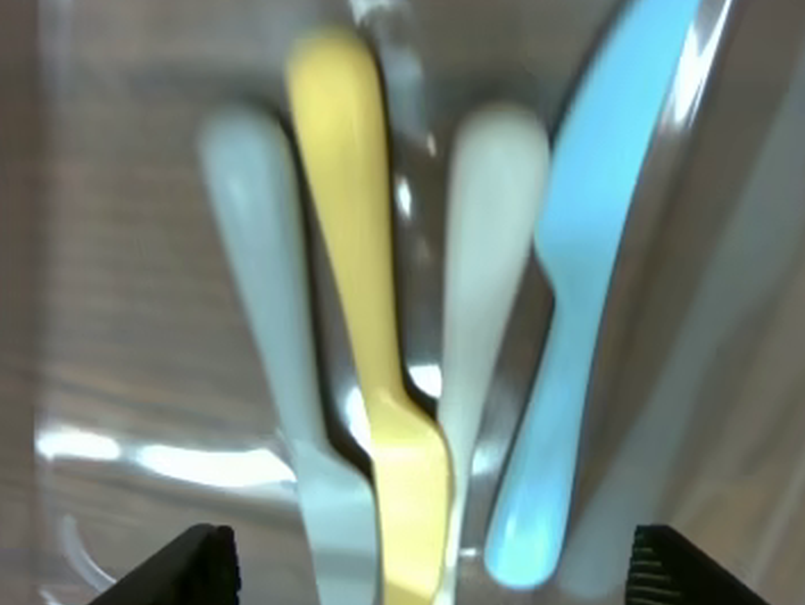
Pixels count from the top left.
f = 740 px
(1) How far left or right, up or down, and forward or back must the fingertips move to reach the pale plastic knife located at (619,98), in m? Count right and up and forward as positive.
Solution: [0.047, 0.042, 0.108]
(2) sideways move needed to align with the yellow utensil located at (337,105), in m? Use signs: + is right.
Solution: -0.019
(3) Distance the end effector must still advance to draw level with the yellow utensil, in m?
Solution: 0.095
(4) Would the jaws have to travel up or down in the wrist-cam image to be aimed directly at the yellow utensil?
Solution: up
